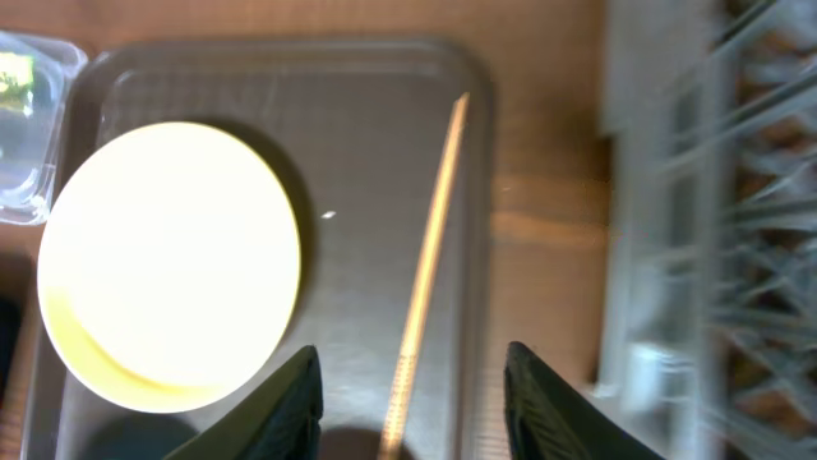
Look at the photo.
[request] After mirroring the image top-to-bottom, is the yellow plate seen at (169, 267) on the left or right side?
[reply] left
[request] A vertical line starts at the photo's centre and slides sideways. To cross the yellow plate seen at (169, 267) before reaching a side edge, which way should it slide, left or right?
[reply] left
